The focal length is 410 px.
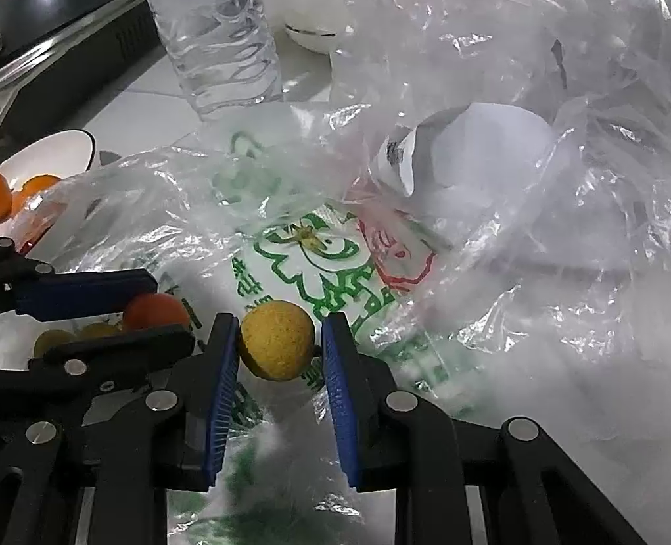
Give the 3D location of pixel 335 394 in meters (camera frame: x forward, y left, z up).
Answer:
(0.097, -0.001, -0.030)

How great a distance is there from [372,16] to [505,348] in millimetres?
134

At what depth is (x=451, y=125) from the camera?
0.13m

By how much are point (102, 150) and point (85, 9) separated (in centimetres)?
21.7

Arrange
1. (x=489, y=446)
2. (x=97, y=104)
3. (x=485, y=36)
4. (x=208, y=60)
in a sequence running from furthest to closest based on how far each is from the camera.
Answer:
(x=97, y=104) > (x=208, y=60) > (x=485, y=36) > (x=489, y=446)

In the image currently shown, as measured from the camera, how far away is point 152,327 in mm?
132

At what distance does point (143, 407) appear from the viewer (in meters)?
0.07

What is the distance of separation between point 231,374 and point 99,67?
1.384 ft

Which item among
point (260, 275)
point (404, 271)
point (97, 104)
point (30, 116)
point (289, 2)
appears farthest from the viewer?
point (97, 104)

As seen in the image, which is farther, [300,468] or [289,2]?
[289,2]

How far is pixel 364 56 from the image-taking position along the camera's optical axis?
0.502 feet

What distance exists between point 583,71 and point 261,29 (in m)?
0.19

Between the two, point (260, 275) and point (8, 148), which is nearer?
point (260, 275)

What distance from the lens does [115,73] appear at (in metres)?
0.38

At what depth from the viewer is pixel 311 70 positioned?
0.955 ft

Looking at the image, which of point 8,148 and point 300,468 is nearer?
point 300,468

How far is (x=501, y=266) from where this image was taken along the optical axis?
0.12 meters

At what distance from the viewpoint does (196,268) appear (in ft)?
0.61

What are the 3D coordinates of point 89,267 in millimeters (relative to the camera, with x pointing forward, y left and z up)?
(184, 128, -1)

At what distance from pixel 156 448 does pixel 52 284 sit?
0.321 ft

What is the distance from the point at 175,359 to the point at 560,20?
0.17 m

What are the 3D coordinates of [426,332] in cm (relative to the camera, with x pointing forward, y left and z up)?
(13.4, -3.1, -2.1)

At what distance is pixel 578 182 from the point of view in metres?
0.10
